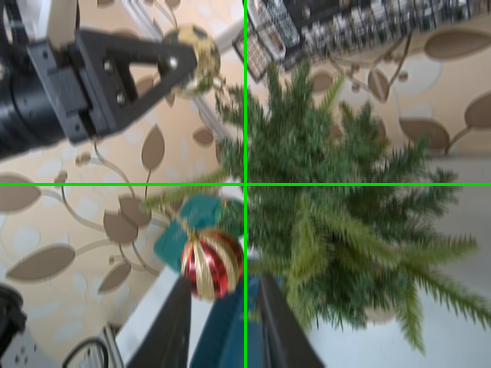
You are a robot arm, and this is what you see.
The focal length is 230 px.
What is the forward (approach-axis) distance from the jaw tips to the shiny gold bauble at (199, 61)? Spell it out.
Fifteen centimetres.

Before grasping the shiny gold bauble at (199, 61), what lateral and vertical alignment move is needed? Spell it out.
Left two centimetres, then up seven centimetres.

